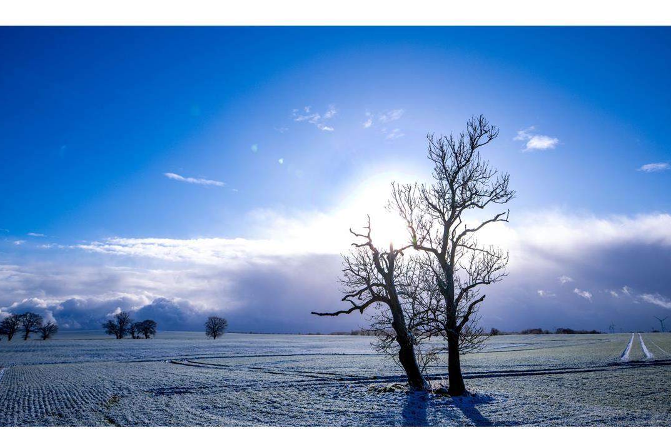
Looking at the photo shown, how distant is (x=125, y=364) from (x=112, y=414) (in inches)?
1128

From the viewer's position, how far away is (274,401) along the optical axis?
18748 millimetres

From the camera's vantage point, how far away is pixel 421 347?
56923 millimetres

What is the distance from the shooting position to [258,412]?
647 inches

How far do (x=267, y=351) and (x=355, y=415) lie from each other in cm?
4844

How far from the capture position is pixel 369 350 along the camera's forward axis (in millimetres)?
60117

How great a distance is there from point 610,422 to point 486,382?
9.73m

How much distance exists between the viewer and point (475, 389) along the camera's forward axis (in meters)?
20.4

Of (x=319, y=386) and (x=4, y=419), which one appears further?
(x=319, y=386)

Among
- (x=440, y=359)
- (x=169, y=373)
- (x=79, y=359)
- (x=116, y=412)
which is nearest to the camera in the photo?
(x=116, y=412)

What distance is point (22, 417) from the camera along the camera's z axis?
1667cm

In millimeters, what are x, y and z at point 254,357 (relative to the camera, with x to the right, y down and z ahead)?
(-10450, 17368, 49098)

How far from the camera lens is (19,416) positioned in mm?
16898

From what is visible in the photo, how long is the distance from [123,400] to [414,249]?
16.8 m

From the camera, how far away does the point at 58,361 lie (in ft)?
157

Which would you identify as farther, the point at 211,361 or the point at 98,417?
the point at 211,361

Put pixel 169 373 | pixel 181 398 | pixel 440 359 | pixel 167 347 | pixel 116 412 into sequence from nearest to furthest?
pixel 116 412, pixel 181 398, pixel 169 373, pixel 440 359, pixel 167 347

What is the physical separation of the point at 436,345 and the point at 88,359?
48.9 meters

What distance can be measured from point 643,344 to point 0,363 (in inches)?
3638

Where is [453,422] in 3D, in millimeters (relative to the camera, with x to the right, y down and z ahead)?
(4413, 7429, 14024)

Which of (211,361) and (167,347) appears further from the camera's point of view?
(167,347)

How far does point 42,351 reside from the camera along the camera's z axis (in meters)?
65.2

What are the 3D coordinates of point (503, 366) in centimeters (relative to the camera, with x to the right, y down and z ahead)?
(1489, 1266, 3326)
